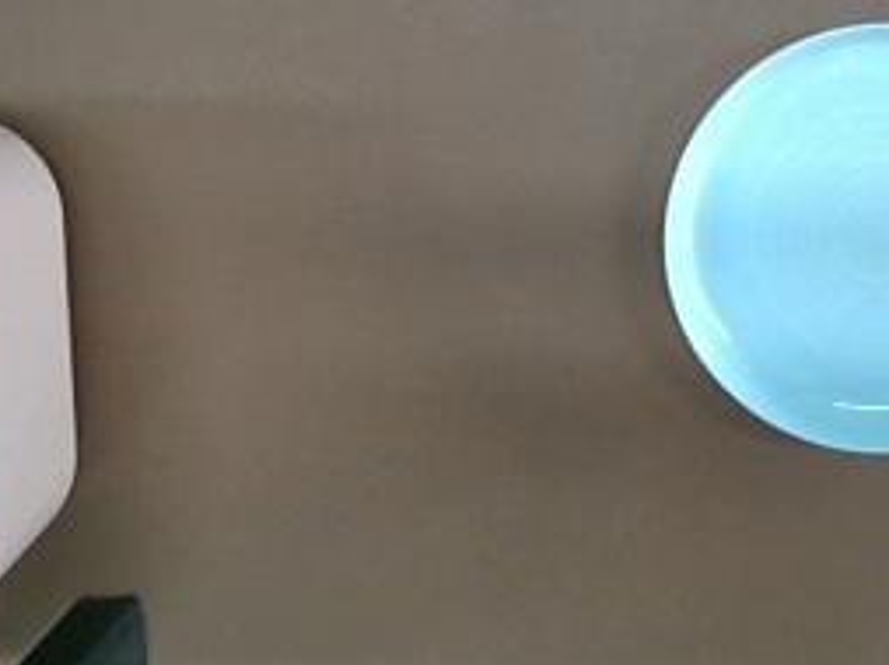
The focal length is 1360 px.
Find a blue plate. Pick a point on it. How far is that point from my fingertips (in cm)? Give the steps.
Where the fingertips would meet: pixel (556, 638), depth ≈ 16.4 cm
Blue plate: pixel (883, 201), depth ≈ 58.3 cm
Ahead = object depth - fingertip depth = 58.3 - 16.4 = 41.9 cm
Right of the fingertips ≈ 11.3 cm
Down from the fingertips ≈ -3.6 cm
Total distance = sqrt(ahead^2 + right^2 + down^2) = sqrt(41.9^2 + 11.3^2 + (-3.6)^2) = 43.5 cm
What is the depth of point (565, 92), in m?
0.58
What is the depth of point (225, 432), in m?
0.61
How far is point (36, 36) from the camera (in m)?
0.59
